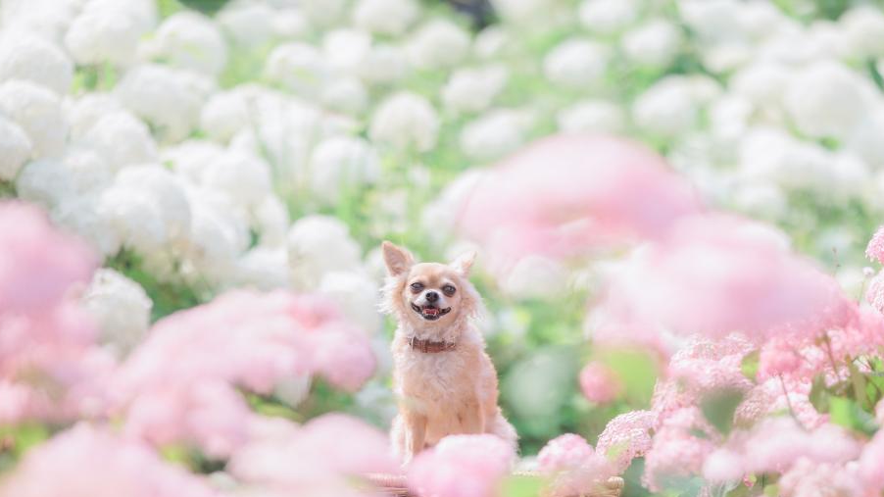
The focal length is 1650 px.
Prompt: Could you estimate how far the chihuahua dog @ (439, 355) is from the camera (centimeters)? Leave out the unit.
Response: 236.3

